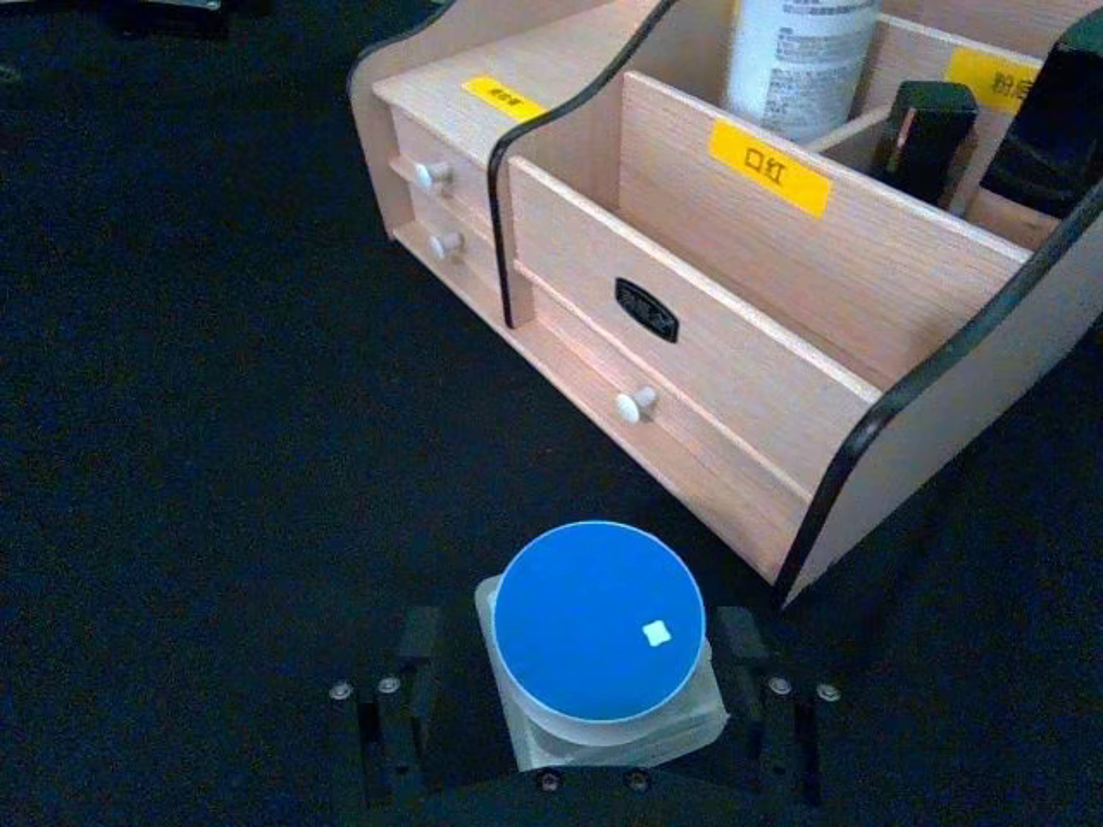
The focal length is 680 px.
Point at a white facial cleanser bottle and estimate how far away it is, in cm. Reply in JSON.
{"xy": [795, 62], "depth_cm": 21.8}
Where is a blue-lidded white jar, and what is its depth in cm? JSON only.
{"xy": [602, 621], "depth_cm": 17.0}
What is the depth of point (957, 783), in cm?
19.2
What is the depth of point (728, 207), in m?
0.250
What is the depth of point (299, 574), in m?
0.246
